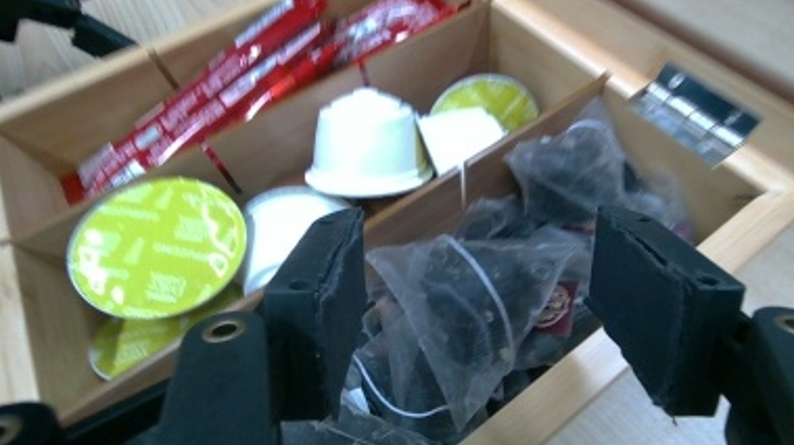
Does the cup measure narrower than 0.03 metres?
No

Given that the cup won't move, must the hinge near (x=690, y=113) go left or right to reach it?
Left

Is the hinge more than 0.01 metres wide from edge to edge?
Yes

